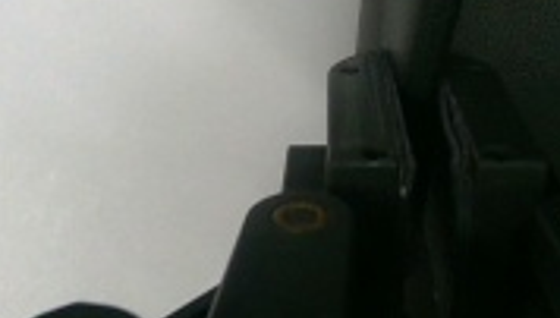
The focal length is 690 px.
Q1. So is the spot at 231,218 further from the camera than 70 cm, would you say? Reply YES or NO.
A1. NO.

